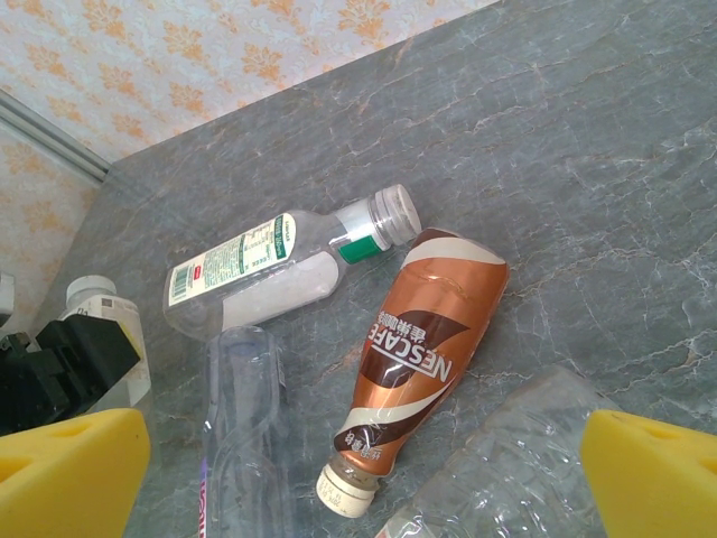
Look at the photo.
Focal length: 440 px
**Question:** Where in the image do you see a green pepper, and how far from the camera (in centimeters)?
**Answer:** I can't spot any green pepper.

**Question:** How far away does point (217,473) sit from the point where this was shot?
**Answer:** Point (217,473) sits 25.7 cm from the camera.

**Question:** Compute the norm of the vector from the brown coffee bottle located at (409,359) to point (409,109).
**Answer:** Point (409,109) lies at a distance from the brown coffee bottle located at (409,359) of about 26.1 cm.

